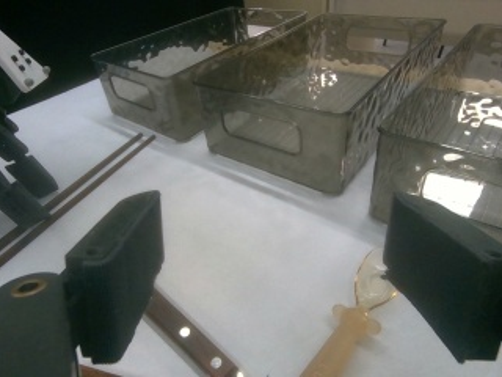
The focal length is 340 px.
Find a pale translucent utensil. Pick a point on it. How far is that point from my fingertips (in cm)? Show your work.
Where the fingertips would meet: pixel (269, 214), depth ~ 11.2 cm
Pale translucent utensil: pixel (375, 291), depth ~ 21.6 cm
Forward = object depth - fingertip depth = 21.6 - 11.2 = 10.4 cm
Right of the fingertips ~ 7.6 cm
Down from the fingertips ~ 5.6 cm
Distance = sqrt(forward**2 + right**2 + down**2) = sqrt(10.4**2 + 7.6**2 + 5.6**2) = 14.0 cm
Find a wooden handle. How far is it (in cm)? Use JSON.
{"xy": [356, 325], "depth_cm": 18.8}
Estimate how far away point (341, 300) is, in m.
0.215
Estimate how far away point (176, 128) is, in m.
0.373
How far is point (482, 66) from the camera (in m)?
0.377
